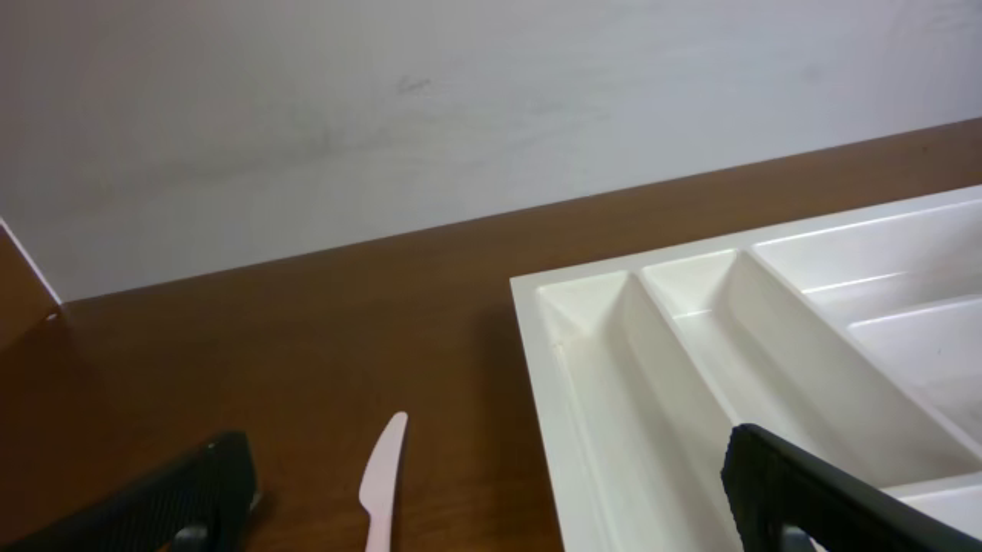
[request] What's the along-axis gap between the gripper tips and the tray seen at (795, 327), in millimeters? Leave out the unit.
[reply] 196
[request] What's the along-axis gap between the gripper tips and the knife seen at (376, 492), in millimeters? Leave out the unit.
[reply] 141
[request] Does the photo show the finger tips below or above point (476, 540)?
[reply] above
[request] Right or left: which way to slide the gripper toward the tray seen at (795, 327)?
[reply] right
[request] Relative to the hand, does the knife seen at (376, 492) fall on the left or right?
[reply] left
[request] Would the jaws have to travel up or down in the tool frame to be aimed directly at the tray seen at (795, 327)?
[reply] down
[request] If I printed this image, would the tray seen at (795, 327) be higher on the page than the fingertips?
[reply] yes
